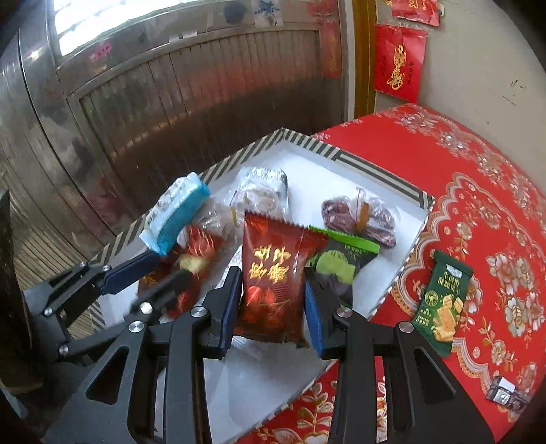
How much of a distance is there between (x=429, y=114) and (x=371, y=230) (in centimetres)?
50.7

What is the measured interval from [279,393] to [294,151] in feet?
0.926

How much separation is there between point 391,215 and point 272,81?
0.449 m

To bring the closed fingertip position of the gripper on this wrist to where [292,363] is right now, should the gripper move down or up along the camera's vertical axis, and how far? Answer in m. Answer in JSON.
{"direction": "down", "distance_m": 0.066}

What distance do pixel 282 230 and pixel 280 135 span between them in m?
0.206

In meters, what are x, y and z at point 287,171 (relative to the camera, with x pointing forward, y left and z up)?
(0.264, -0.021, 0.066)

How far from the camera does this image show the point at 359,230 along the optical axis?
0.539ft

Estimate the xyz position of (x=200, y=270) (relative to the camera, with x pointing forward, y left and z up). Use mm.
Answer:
(163, 57, -38)

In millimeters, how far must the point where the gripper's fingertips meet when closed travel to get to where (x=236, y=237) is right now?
72

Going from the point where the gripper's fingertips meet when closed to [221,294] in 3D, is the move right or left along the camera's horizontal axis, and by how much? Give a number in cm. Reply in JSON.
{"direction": "left", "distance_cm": 2.4}

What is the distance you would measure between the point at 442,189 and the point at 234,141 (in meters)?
0.453

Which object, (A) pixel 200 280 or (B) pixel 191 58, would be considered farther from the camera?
(B) pixel 191 58

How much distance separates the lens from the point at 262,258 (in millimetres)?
112

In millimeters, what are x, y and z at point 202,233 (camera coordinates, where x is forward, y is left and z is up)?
(174, 58, -8)

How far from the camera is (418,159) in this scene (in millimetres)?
262

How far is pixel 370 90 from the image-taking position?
54.9 centimetres

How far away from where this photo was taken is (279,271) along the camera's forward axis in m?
0.106

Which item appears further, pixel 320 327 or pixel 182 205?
pixel 182 205

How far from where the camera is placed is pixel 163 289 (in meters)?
0.117

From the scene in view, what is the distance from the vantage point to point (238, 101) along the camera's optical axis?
1.397ft

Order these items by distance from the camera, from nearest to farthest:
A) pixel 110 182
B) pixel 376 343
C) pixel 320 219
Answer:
1. pixel 376 343
2. pixel 320 219
3. pixel 110 182

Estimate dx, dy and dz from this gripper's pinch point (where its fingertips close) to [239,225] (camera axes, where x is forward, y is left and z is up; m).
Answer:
(0.058, 0.029, 0.034)

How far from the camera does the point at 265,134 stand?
0.524 metres

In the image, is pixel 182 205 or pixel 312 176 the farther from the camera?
pixel 312 176

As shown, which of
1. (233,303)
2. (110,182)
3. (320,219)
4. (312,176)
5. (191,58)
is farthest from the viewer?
(110,182)

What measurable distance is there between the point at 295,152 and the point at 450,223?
0.748 feet

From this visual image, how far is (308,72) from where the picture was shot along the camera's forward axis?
0.462 meters
